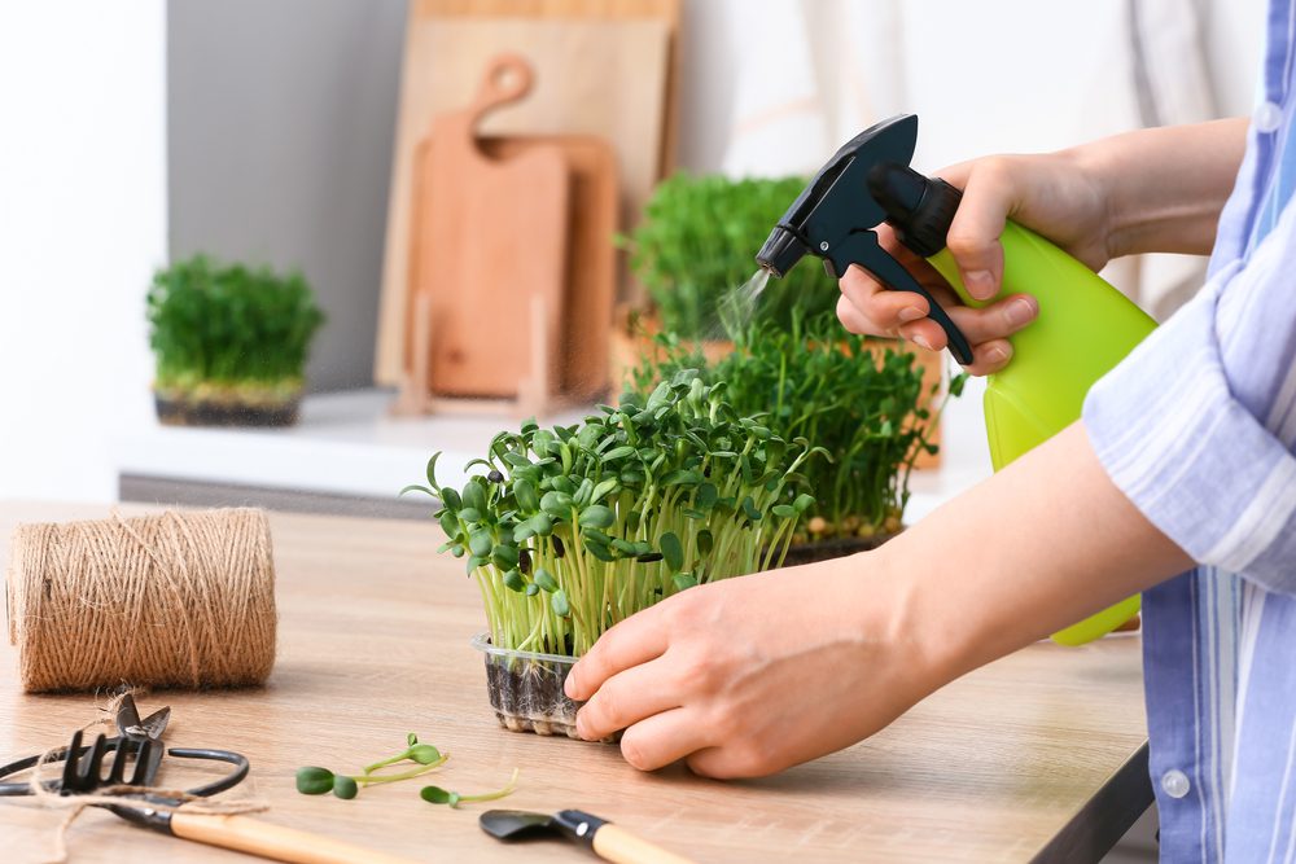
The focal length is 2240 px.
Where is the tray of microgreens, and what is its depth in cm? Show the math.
Location: (612, 529)
Opposite edges: (476, 641), (767, 428)
Apparent span = √((767 - 476)² + (641 - 428)²) = 361 px
True span ≈ 17.4 cm
Depth = focal length · true span / apparent span = 2240 · 17.4 / 361 = 108.0 cm
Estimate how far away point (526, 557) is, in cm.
108.4
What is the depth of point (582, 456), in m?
1.064
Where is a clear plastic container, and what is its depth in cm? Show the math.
Location: (528, 689)
Opposite edges: (473, 636), (577, 736)
Apparent span = √((577 - 473)² + (736 - 636)²) = 144 px
True span ≈ 6.9 cm
Depth = focal length · true span / apparent span = 2240 · 6.9 / 144 = 107.3 cm
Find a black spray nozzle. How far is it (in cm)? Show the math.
Location: (865, 207)
Opposite edges: (818, 174), (971, 350)
Apparent span = √((971 - 818)² + (350 - 174)²) = 233 px
True span ≈ 11.4 cm
Depth = focal length · true span / apparent span = 2240 · 11.4 / 233 = 109.6 cm
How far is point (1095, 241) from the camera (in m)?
1.204
